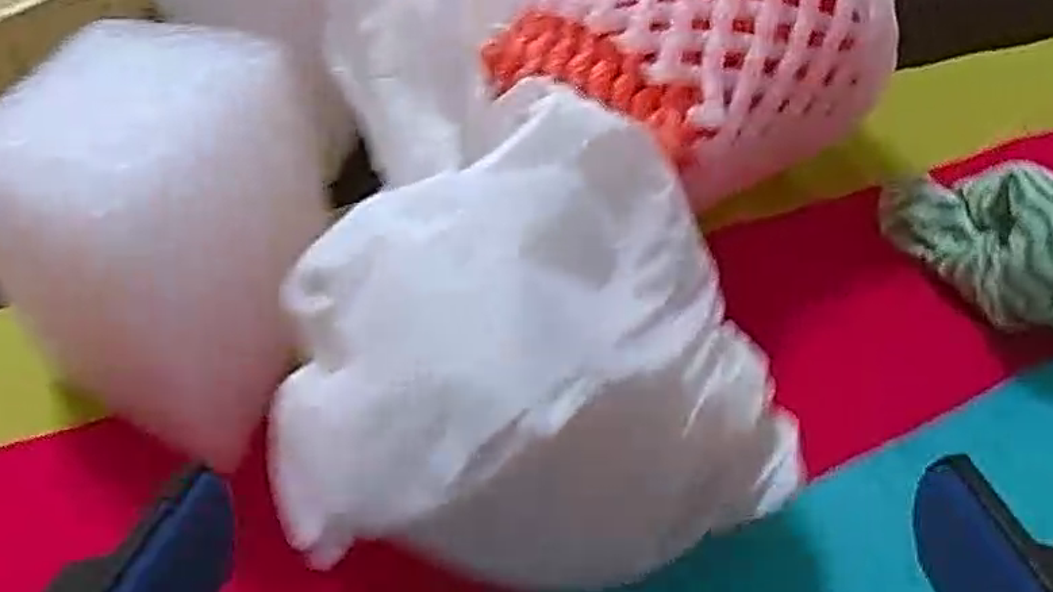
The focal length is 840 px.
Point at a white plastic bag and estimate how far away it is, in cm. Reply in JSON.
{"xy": [525, 388], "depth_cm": 10.1}
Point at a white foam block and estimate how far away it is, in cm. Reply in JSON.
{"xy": [142, 193], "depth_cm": 11.6}
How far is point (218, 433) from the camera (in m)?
0.144
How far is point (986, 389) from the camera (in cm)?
17.4
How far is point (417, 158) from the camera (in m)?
0.125
